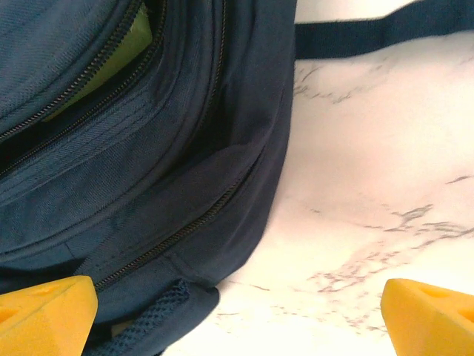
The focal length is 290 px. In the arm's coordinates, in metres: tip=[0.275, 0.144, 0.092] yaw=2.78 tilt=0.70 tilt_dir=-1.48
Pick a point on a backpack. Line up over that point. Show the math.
Backpack: at (148, 148)
Where the gripper would land: (287, 260)
Error right in the image ~ -0.054 m
Error up in the image ~ 0.057 m
Image right, in the arm's axes = (cos(yaw), sin(yaw)) = (cos(2.78), sin(2.78)) = (-0.935, 0.354)
Image up, in the arm's axes = (-sin(yaw), cos(yaw)) = (-0.354, -0.935)
Move = error right * image right + error up * image up = -0.054 * (-0.935, 0.354) + 0.057 * (-0.354, -0.935) = (0.030, -0.072) m
Target = tip + move = (0.275, 0.144) + (0.030, -0.072) = (0.305, 0.072) m
Length of the move = sqrt(0.030**2 + (-0.072)**2) = 0.078 m
Lined up before moving (within 0.02 m)? 0.078 >= 0.02, so no
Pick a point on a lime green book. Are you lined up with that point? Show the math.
Lime green book: at (122, 55)
Where the gripper would land: (287, 260)
Error right in the image ~ -0.053 m
Error up in the image ~ 0.092 m
Image right, in the arm's axes = (cos(yaw), sin(yaw)) = (cos(2.78), sin(2.78)) = (-0.935, 0.354)
Image up, in the arm's axes = (-sin(yaw), cos(yaw)) = (-0.354, -0.935)
Move = error right * image right + error up * image up = -0.053 * (-0.935, 0.354) + 0.092 * (-0.354, -0.935) = (0.017, -0.105) m
Target = tip + move = (0.275, 0.144) + (0.017, -0.105) = (0.292, 0.039) m
Length of the move = sqrt(0.017**2 + (-0.105)**2) = 0.106 m
Lined up (within 0.02 m)? 0.106 >= 0.02, so no
